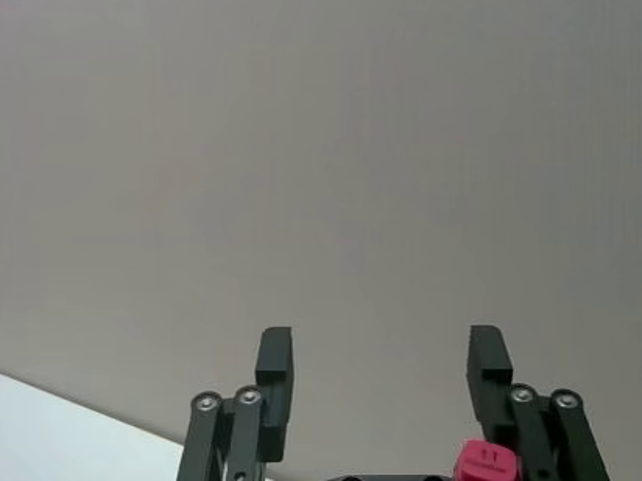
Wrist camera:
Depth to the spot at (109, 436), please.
47.7 centimeters
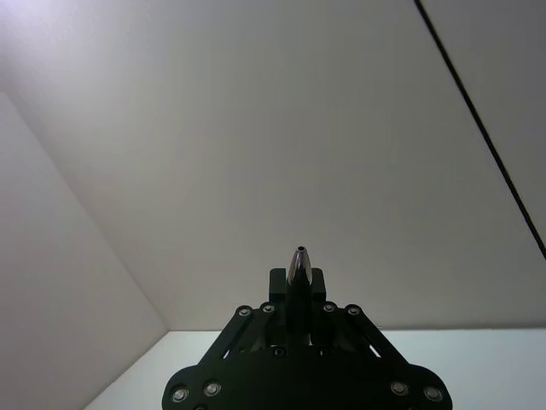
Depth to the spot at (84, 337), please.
88.9 centimeters
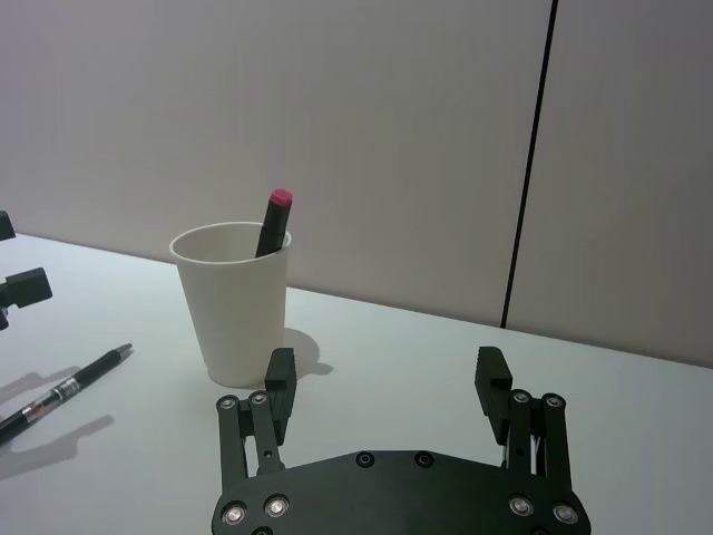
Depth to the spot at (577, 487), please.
26.8 centimeters
